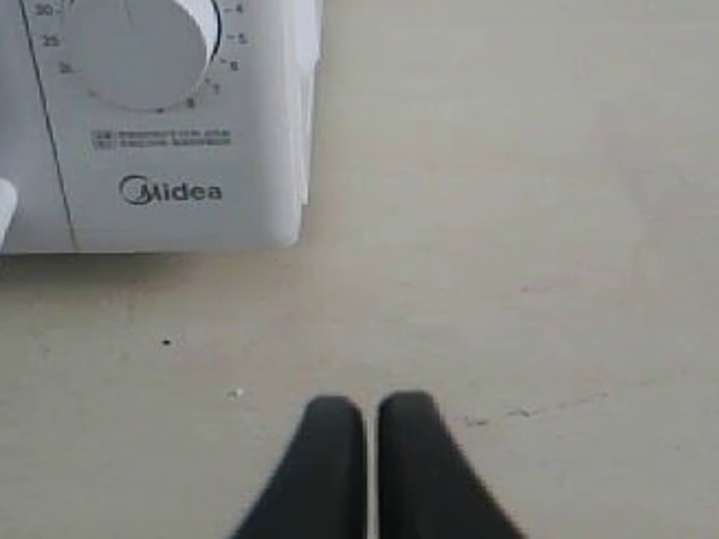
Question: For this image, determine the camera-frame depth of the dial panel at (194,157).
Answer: around 36.4 cm

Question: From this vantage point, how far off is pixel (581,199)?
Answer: around 44.7 cm

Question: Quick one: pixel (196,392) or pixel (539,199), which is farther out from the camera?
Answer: pixel (539,199)

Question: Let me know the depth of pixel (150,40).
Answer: around 32.0 cm

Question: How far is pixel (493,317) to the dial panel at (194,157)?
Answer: around 12.1 cm

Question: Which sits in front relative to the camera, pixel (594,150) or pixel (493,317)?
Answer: pixel (493,317)

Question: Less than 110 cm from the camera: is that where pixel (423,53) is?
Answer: yes

